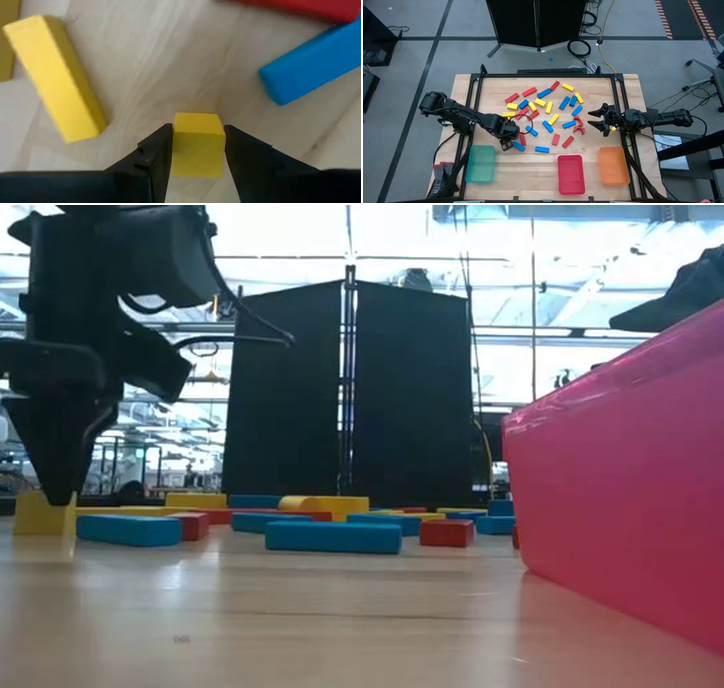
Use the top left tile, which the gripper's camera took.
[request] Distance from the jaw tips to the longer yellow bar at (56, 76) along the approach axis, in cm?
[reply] 1.0cm.
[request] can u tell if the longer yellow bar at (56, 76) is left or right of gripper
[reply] Left.
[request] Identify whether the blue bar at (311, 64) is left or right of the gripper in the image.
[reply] Right.
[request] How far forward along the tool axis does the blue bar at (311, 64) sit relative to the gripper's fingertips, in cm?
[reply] 0.7cm.
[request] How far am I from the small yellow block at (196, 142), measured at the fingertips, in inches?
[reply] 0.3in.
